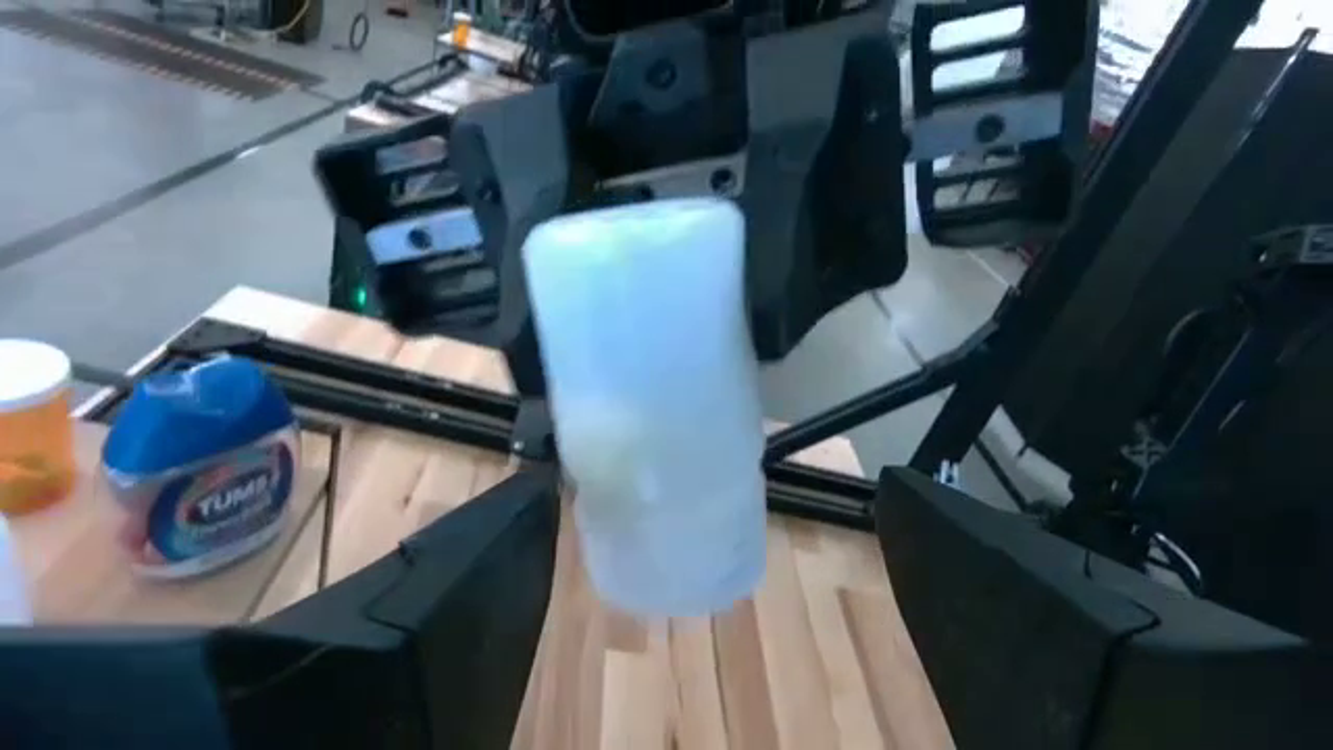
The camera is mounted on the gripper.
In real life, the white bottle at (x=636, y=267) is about 6.6 cm long.
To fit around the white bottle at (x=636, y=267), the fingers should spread 3.3 cm.
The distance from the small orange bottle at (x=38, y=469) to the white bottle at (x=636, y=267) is 34.5 cm.
